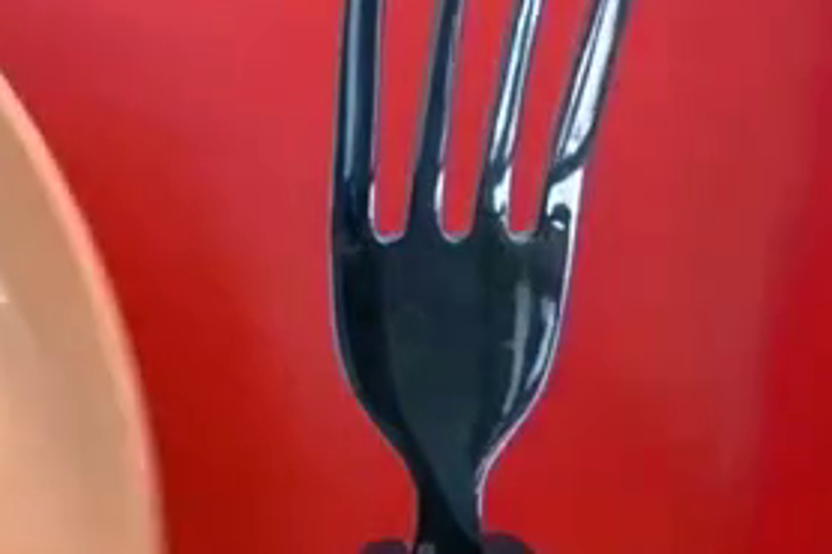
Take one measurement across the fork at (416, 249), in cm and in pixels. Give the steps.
Real span ≈ 2.5 cm
Opposite edges: (332, 230), (565, 283)
Span in pixels = √((565 - 332)² + (283 - 230)²) = 239 px
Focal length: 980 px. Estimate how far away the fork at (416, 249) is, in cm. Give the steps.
Distance from the camera = focal length × real span / span in pixels = 980 × 2.5 / 239 = 10.3 cm
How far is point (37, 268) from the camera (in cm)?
15.6
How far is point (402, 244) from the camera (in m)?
0.10
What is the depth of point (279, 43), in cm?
16.5
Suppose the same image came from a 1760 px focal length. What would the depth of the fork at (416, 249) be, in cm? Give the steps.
Distance from the camera = focal length × real span / span in pixels = 1760 × 2.5 / 239 = 18.4 cm
